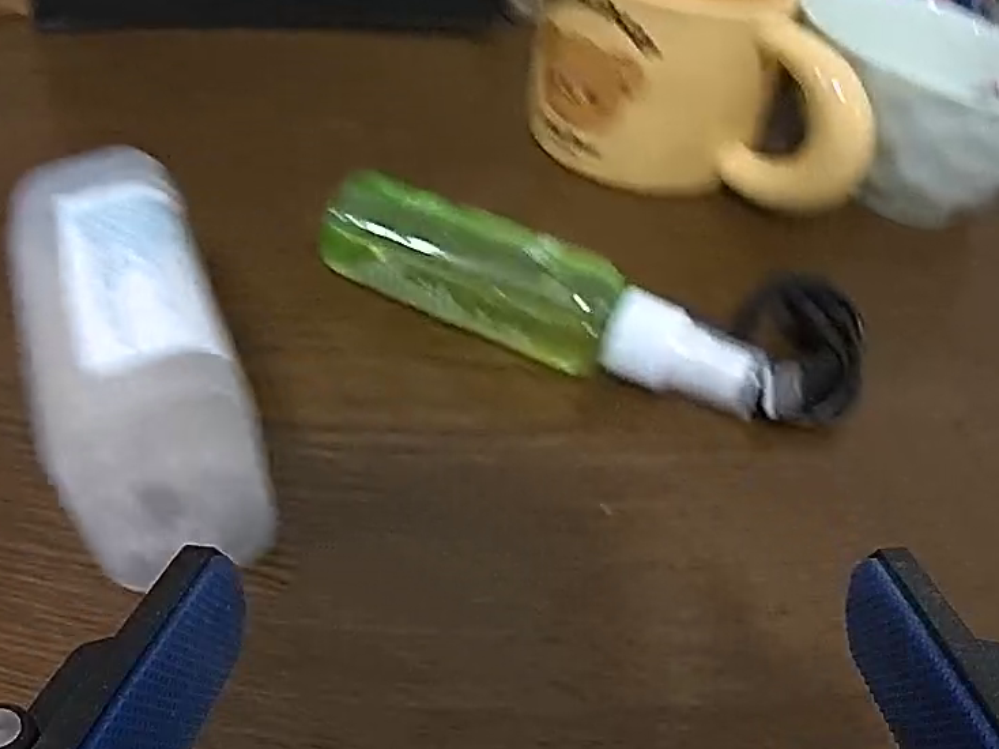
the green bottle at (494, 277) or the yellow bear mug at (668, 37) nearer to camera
Of the green bottle at (494, 277) and the yellow bear mug at (668, 37), the one in front from the camera's view is the green bottle.
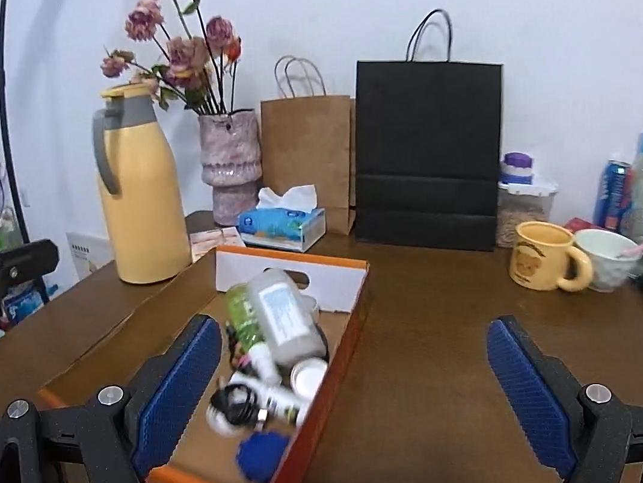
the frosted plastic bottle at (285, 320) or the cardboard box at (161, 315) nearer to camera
Of the frosted plastic bottle at (285, 320) and the cardboard box at (161, 315), the one in front from the camera's view is the frosted plastic bottle.
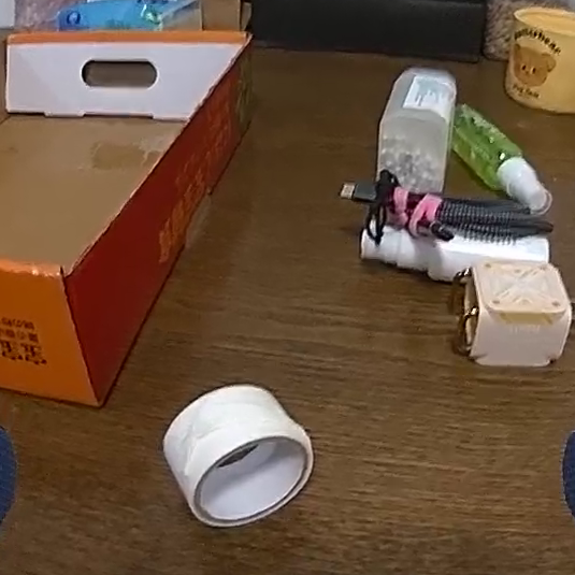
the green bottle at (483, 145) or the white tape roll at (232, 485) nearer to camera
Of the green bottle at (483, 145) and the white tape roll at (232, 485), the one in front from the camera's view is the white tape roll.
